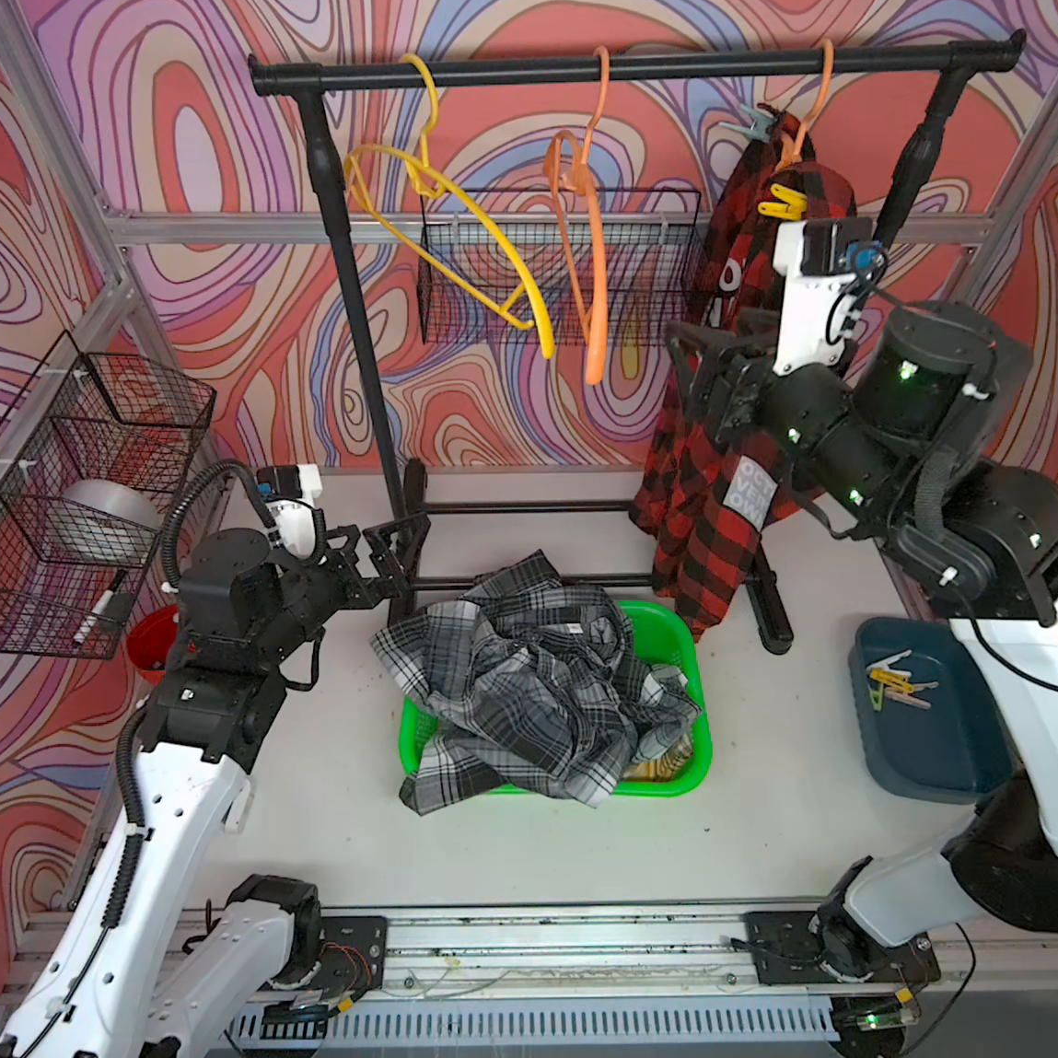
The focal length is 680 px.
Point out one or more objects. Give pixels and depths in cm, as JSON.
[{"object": "yellow plaid long-sleeve shirt", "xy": [653, 770], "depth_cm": 83.8}, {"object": "grey plaid long-sleeve shirt", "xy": [531, 682], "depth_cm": 76.9}, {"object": "grey tape roll", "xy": [99, 515], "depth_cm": 70.1}, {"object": "black clothes rack", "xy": [306, 78], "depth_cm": 57.8}, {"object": "green plastic basket", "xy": [664, 635], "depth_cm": 92.2}]
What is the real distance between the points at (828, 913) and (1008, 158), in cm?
92.6
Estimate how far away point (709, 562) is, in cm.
80.2
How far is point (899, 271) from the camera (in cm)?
98.4
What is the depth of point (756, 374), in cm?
43.6
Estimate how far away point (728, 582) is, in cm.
79.4
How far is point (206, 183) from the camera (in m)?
0.876
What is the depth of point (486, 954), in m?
0.762
